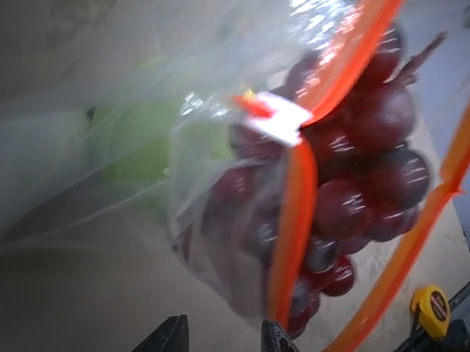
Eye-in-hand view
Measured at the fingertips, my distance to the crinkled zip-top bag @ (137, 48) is 32.4 centimeters.
